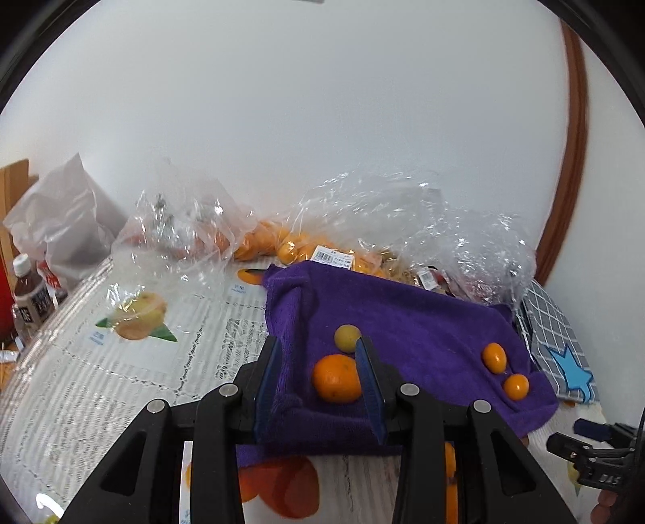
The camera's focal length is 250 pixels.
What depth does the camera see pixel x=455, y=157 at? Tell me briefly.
From where the picture was taken, pixel x=455, y=157 is about 40.3 cm away.
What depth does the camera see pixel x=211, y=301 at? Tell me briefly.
From where the picture was taken, pixel x=211, y=301 is about 25.0 cm away.
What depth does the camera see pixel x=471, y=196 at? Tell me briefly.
From where the picture was taken, pixel x=471, y=196 is about 44.5 cm away.
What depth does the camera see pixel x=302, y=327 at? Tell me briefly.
From where the picture was taken, pixel x=302, y=327 is about 23.2 cm away.
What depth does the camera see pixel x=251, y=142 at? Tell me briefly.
From where the picture was taken, pixel x=251, y=142 is about 36.6 cm away.
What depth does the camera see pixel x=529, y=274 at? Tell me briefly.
From where the picture was taken, pixel x=529, y=274 is about 32.6 cm away.
